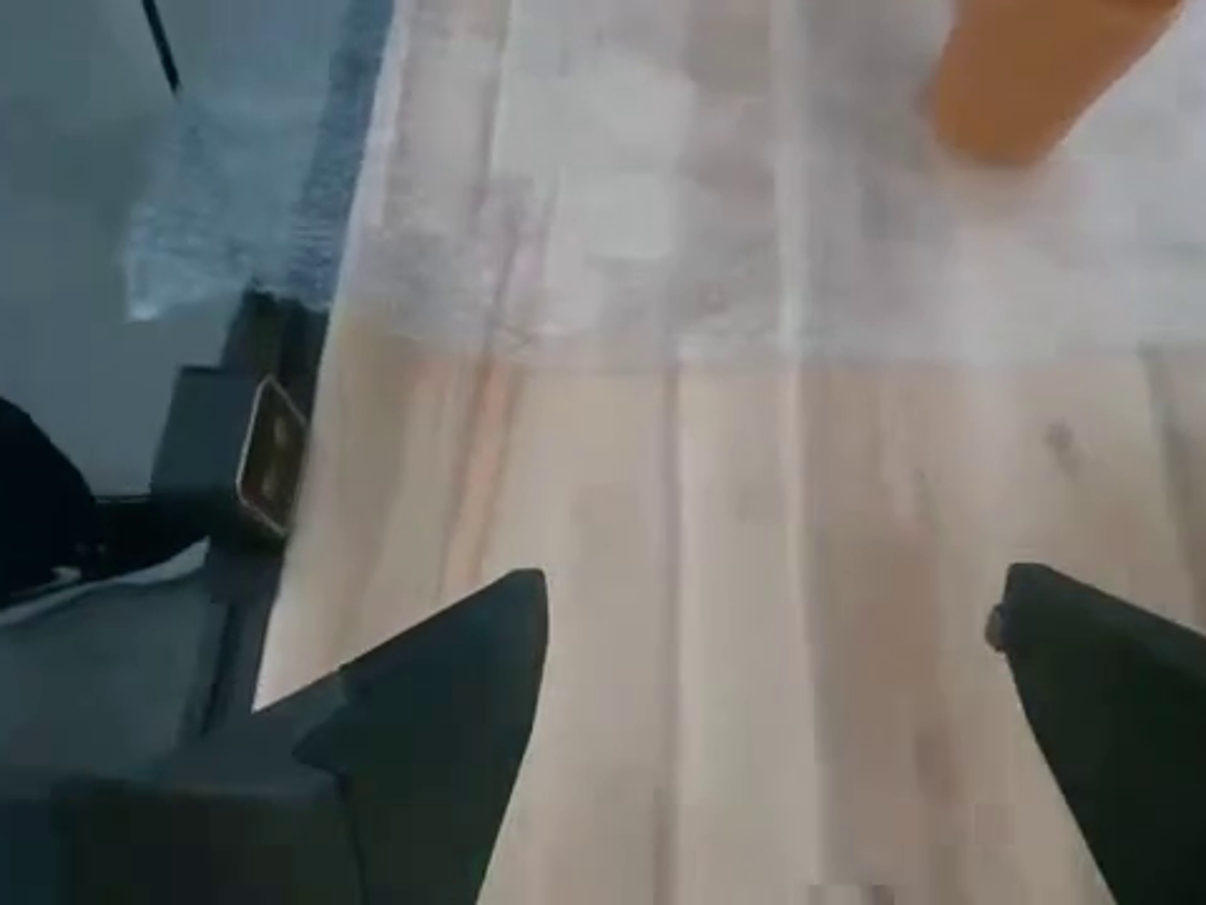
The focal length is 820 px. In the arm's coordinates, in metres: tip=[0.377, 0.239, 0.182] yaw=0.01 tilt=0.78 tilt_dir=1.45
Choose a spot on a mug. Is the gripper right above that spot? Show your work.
Mug: pixel (1033, 74)
Going straight down, the gripper lands at: (646, 724)
Error right in the picture ≈ 0.165 m
Error up in the picture ≈ 0.280 m
Picture right, in the arm's axes = (cos(yaw), sin(yaw)) = (cos(0.01), sin(0.01)) = (1.000, 0.010)
Picture up, in the arm's axes = (-sin(yaw), cos(yaw)) = (-0.010, 1.000)
Move = error right × picture right + error up × picture up = 0.165 × (1.000, 0.010) + 0.280 × (-0.010, 1.000) = (0.162, 0.282) m
Target = tip + move = (0.377, 0.239) + (0.162, 0.282) = (0.539, 0.521) m
Length of the move = √(0.162² + 0.282²) = 0.325 m
Lined up (within 0.02 m)? 0.325 ≥ 0.02, so no
